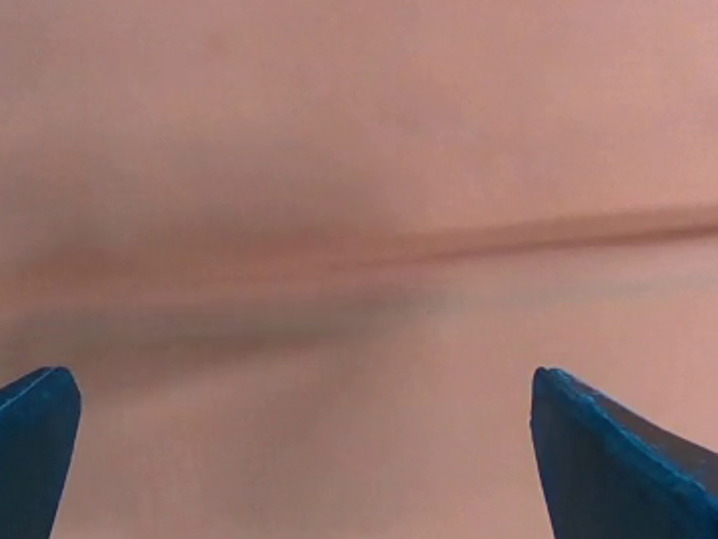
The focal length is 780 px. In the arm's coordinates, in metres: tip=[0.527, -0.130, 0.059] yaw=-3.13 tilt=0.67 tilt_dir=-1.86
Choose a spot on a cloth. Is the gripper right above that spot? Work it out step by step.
Cloth: at (253, 95)
Spot straight below the gripper: (270, 325)
Error right in the picture ≈ -0.003 m
Error up in the picture ≈ 0.053 m
Picture right, in the arm's axes = (cos(yaw), sin(yaw)) = (cos(-3.13), sin(-3.13)) = (-1.000, -0.012)
Picture up, in the arm's axes = (-sin(yaw), cos(yaw)) = (0.012, -1.000)
Move = error right × picture right + error up × picture up = -0.003 × (-1.000, -0.012) + 0.053 × (0.012, -1.000) = (0.004, -0.053) m
Goal = tip + move = (0.527, -0.130) + (0.004, -0.053) = (0.531, -0.183) m
Length of the move = √(0.004² + (-0.053)²) = 0.053 m
Lined up (within 0.02 m)? 0.053 ≥ 0.02, so no
